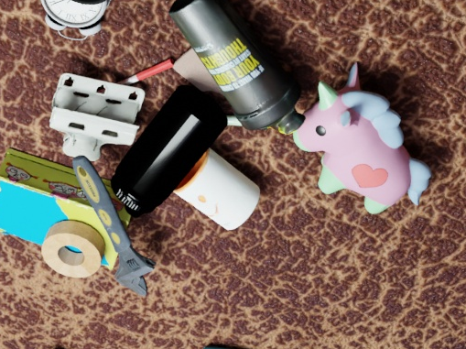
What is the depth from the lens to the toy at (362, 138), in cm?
113.0
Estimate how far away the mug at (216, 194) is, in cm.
122.9
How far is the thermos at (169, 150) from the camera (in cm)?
118.4
